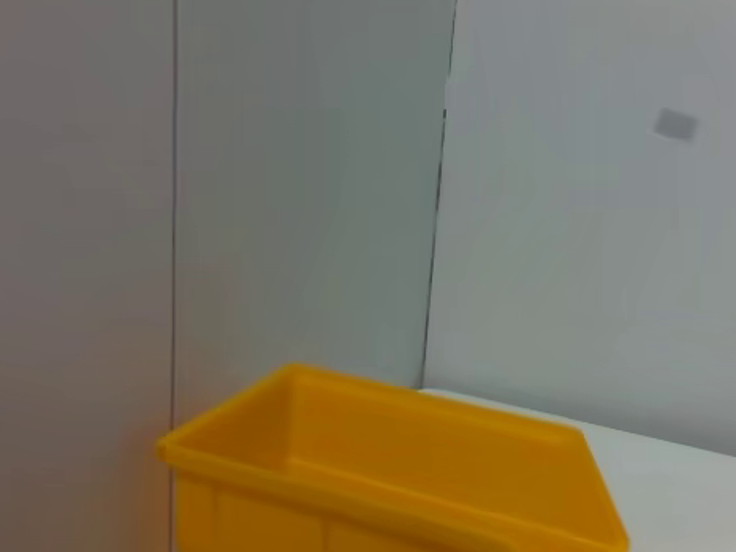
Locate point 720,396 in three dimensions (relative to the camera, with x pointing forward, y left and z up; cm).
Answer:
(83.9, -30.4, -10.4)

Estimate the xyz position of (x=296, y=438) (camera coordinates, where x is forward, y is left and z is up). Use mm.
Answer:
(596, 44, -101)

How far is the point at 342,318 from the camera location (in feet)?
2.422

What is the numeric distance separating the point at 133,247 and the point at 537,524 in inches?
10.64

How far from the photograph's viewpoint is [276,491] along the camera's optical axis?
1.493 ft

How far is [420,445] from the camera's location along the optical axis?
1.849 feet

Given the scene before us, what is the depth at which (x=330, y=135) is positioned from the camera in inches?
26.22

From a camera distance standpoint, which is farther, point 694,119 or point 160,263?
point 694,119

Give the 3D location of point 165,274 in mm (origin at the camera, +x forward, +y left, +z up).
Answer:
(516, 109, 1)

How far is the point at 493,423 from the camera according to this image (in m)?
0.544

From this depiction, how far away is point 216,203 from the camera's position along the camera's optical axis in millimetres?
550

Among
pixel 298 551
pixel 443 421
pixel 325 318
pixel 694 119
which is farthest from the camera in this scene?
pixel 694 119

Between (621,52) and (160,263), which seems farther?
(621,52)

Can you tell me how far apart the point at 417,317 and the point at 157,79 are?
45.7 centimetres

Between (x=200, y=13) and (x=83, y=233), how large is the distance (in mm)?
138

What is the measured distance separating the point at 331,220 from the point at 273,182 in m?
0.096

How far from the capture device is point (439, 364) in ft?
3.027

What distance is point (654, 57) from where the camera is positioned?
0.795 m

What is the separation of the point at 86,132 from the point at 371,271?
1.176 feet

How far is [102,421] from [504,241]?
475mm

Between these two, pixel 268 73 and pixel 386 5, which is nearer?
pixel 268 73

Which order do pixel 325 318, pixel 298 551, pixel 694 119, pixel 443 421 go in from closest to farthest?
pixel 298 551 → pixel 443 421 → pixel 325 318 → pixel 694 119

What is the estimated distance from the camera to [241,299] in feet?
1.946
